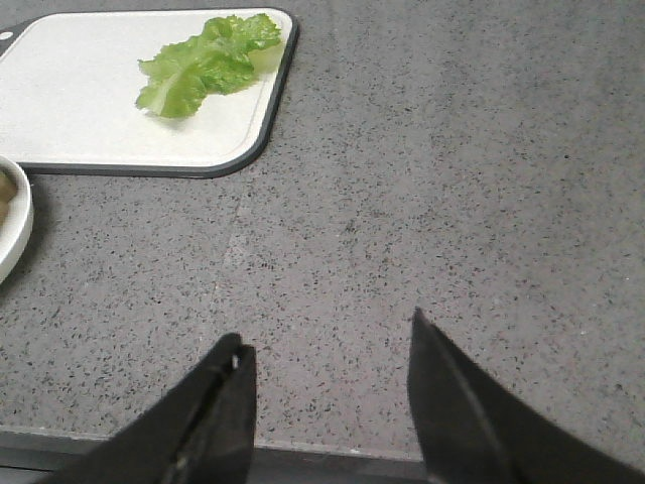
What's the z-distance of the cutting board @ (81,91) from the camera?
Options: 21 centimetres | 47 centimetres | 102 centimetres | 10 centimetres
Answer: 47 centimetres
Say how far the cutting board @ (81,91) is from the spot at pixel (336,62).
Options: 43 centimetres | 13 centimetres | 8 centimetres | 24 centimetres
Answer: 24 centimetres
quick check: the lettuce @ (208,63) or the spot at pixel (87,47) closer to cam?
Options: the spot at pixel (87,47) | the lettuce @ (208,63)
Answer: the lettuce @ (208,63)
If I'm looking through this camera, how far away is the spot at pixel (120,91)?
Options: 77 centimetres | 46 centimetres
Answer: 46 centimetres
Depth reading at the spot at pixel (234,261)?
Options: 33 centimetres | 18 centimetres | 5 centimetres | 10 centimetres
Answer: 33 centimetres
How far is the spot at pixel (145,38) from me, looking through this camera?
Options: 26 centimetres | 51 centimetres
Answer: 51 centimetres
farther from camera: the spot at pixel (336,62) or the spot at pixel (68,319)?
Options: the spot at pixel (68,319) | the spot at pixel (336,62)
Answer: the spot at pixel (336,62)
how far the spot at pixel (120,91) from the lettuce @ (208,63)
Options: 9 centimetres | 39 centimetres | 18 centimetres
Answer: 9 centimetres
